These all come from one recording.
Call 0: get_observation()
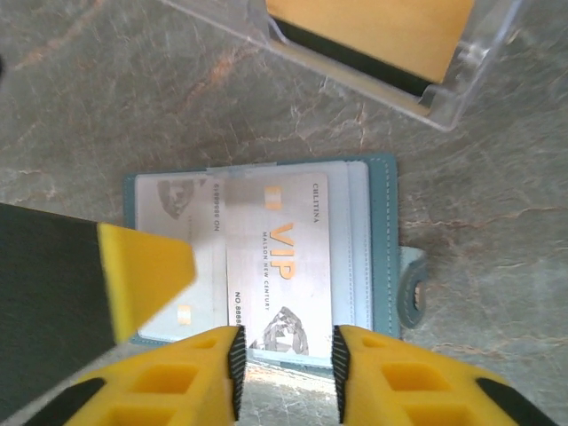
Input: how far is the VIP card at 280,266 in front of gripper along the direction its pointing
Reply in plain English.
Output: The approach-axis offset between the TCP and the VIP card at 280,266 is 0.073 m.
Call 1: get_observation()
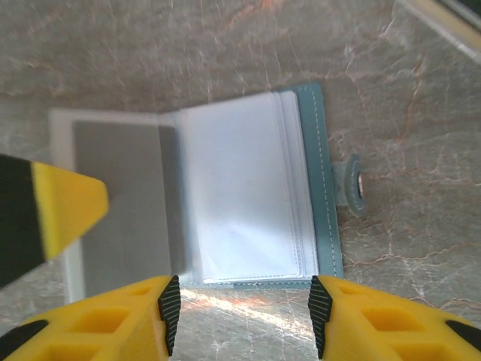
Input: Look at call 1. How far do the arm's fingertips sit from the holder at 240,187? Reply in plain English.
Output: Distance from the claw tips to the holder at 240,187 is estimated at 0.069 m.
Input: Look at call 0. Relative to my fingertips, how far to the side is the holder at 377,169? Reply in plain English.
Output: Laterally, the holder at 377,169 lies away from the gripper tips by 0.040 m to the right.
